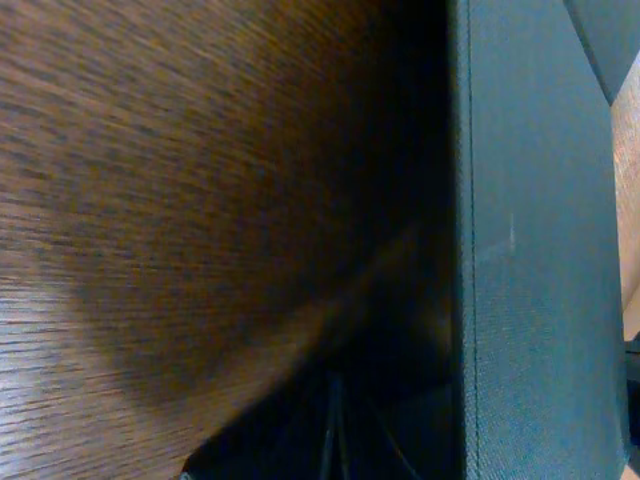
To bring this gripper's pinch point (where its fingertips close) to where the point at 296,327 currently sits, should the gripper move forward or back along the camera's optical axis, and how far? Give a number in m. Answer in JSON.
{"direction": "forward", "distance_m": 0.028}

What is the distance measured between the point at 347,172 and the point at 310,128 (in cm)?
1.8

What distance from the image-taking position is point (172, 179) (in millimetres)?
81

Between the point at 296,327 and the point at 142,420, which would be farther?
the point at 296,327

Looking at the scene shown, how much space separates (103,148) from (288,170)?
0.128 feet

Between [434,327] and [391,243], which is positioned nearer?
[391,243]

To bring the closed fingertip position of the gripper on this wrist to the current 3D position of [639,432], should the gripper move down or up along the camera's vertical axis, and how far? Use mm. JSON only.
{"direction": "down", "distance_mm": 69}

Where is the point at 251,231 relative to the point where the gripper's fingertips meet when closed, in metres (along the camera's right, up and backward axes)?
(-0.019, 0.036, -0.003)

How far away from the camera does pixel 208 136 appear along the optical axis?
0.083m

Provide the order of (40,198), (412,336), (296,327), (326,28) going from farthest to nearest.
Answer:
(412,336) → (296,327) → (326,28) → (40,198)

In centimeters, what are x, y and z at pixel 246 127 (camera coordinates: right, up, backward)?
(-1.5, 2.3, -8.7)

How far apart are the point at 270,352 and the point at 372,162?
59 millimetres

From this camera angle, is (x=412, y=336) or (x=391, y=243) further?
(x=412, y=336)

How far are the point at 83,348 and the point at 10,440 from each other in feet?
0.065

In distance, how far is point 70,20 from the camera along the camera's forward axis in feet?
0.204

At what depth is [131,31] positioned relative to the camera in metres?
0.067

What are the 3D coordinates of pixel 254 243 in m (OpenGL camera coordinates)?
(-0.015, -0.001, -0.100)

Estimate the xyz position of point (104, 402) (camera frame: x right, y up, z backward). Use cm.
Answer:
(-4.4, -3.3, -9.1)

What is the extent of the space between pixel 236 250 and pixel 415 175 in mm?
63

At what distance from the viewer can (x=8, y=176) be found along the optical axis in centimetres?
6.5

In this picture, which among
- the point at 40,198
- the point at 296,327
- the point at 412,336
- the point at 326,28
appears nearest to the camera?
the point at 40,198

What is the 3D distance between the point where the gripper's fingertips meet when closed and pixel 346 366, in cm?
5.4

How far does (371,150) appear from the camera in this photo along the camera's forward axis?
0.114 m

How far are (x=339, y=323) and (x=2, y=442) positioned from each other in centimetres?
8.5

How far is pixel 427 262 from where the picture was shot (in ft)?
0.523

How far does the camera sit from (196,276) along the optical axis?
0.307 feet

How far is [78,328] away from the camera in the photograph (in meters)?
0.081
